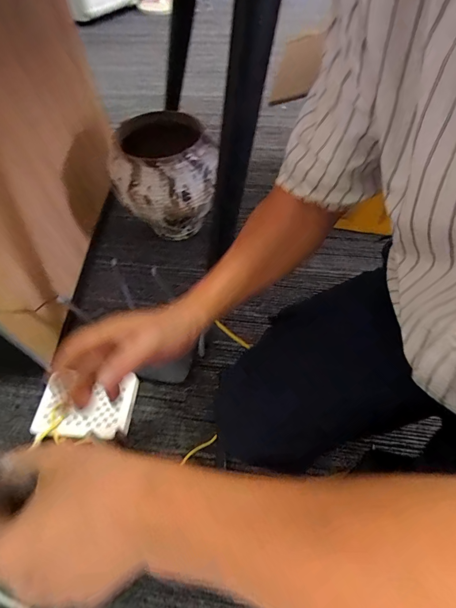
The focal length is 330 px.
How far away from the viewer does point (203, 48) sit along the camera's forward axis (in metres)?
1.793

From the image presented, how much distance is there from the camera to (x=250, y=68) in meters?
0.435

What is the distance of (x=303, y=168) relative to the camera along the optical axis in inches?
14.00

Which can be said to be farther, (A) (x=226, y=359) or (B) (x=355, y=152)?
(A) (x=226, y=359)

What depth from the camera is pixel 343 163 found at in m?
0.307

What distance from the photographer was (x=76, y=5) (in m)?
1.648

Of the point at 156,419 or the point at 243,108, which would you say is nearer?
the point at 243,108

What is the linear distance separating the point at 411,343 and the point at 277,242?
6.90 inches

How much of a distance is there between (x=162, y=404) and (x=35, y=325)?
31.7 centimetres

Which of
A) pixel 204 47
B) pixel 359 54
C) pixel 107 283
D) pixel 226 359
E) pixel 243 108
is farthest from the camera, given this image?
pixel 204 47

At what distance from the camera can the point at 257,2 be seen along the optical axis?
394mm

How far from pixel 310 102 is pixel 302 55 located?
210 mm

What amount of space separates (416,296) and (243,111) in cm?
34.5

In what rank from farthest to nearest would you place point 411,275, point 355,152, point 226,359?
point 226,359
point 411,275
point 355,152

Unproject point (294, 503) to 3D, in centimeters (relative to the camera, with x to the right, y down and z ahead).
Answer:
(3.4, 10.2, 16.6)

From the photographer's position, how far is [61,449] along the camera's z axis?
0.224m

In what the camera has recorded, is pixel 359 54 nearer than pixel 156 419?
Yes

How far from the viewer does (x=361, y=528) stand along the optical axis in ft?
0.477

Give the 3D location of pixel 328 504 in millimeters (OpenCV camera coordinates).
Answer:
(50, 99, 161)

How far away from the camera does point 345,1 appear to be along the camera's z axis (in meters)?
0.226

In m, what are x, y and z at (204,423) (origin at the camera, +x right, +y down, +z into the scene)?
(-0.049, 0.249, 0.681)

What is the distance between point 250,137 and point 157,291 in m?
0.496

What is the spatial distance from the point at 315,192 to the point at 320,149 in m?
0.053
